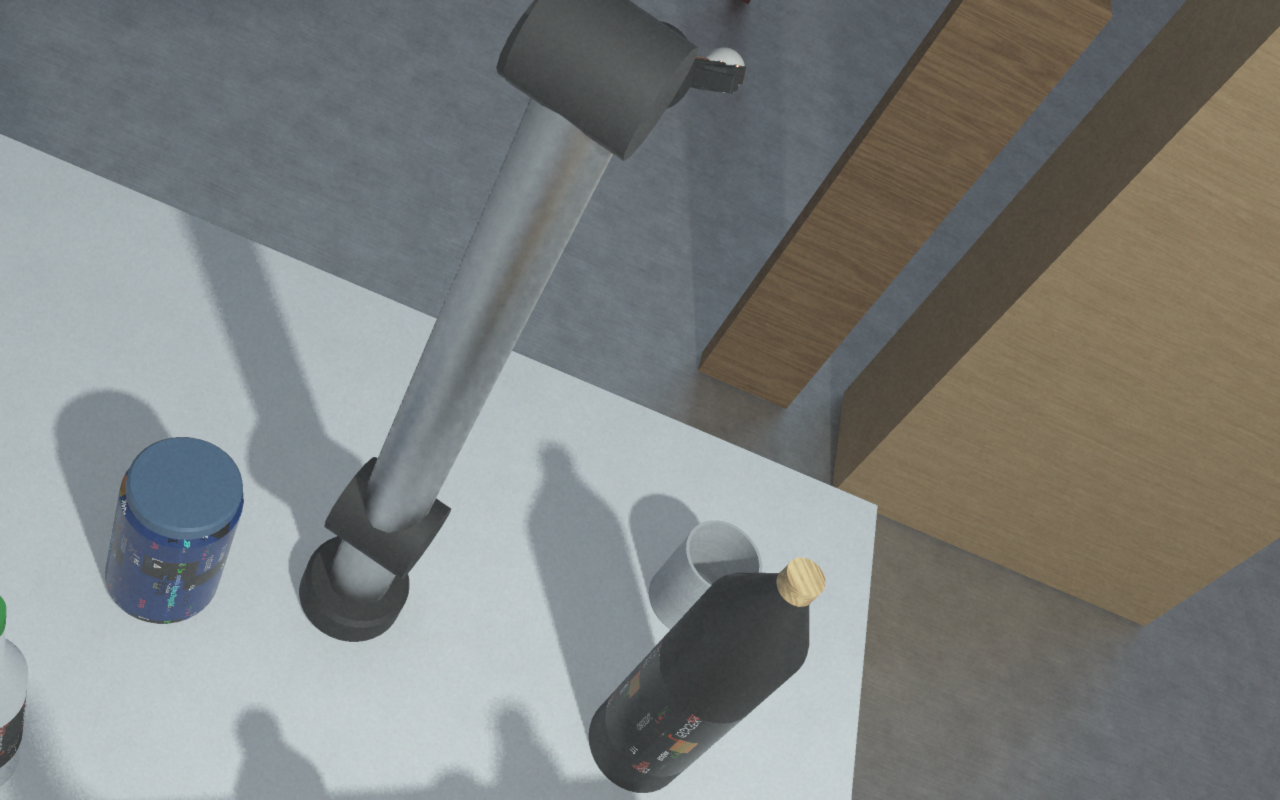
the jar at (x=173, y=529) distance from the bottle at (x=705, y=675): 39.2 cm
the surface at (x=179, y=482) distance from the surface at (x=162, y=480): 1.2 cm
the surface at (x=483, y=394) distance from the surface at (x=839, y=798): 56.8 cm
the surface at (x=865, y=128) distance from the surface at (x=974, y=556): 89.0 cm
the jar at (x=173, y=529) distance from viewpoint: 93.7 cm
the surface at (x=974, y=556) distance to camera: 251.3 cm
